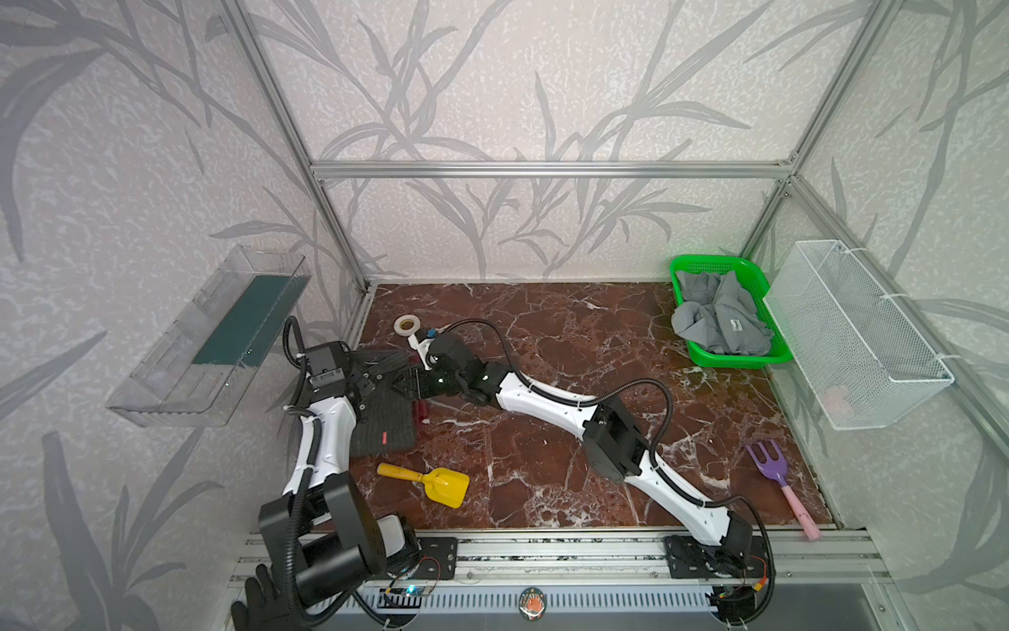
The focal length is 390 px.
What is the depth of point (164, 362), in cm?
61.0
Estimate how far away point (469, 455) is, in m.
0.894
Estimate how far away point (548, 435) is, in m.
0.926
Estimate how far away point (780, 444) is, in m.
0.909
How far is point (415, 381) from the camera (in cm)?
78.3
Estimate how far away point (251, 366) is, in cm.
63.3
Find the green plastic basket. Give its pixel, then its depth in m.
(726, 319), 1.048 m
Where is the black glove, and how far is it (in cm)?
(263, 599), 70.2 cm
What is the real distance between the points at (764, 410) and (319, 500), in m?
0.984
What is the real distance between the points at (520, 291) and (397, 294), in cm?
39.1
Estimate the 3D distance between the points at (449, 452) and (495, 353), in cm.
28.9
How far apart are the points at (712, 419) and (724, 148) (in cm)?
67.2
